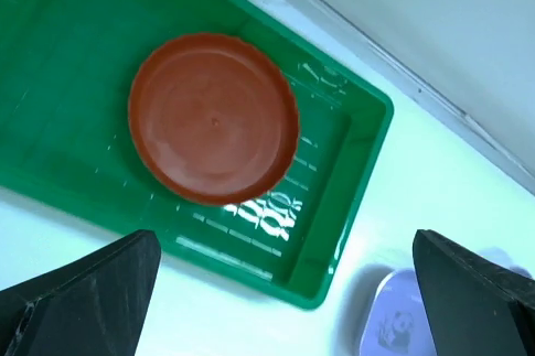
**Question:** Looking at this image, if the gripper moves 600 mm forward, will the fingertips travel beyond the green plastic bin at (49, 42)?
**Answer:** Yes.

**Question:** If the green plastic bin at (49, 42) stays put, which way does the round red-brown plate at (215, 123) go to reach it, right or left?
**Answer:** Left.

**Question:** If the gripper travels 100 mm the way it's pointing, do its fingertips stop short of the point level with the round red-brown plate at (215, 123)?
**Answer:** Yes.

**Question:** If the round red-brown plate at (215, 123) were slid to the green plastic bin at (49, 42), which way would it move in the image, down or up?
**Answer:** Up.

